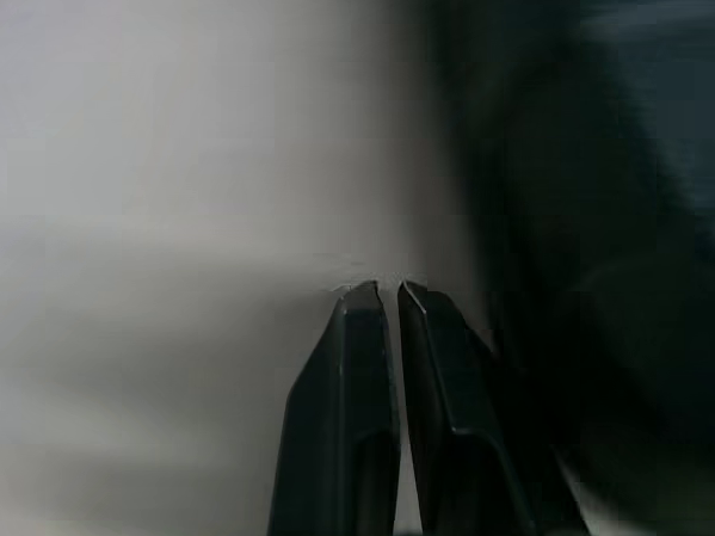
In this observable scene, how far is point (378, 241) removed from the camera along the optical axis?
0.358 ft

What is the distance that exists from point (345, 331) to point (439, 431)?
0.021 metres

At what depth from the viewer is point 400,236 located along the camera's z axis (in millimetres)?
109

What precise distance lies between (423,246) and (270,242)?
0.035 metres

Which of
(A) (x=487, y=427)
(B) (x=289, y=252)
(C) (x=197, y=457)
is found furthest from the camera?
(B) (x=289, y=252)

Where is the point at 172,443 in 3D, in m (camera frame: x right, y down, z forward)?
(-0.036, 0.034, 0.089)

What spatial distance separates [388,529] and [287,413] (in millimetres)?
23

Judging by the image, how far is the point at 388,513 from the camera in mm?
65

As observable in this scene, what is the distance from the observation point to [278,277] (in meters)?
0.106

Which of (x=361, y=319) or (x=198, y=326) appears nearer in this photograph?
(x=361, y=319)

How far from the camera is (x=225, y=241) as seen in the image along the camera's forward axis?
110 mm

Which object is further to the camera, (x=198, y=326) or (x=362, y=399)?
(x=198, y=326)

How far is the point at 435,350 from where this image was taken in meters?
0.070

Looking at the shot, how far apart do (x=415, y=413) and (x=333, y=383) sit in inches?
0.67

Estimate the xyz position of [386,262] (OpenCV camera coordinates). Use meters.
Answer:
(0.006, -0.001, 0.107)

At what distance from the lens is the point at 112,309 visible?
4.12 inches

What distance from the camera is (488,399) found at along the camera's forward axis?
64 millimetres
